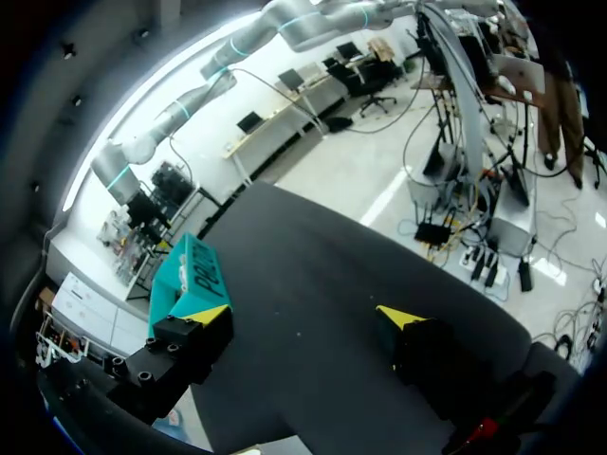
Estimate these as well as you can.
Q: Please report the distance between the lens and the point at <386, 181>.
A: 1.56 meters
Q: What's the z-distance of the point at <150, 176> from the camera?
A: 2.22 meters
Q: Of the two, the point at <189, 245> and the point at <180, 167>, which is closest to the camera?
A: The point at <189, 245>
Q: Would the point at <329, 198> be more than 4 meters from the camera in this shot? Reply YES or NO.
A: NO
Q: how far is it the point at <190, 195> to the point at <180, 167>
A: 0.54 meters
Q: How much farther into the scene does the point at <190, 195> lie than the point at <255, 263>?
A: 1.81 meters
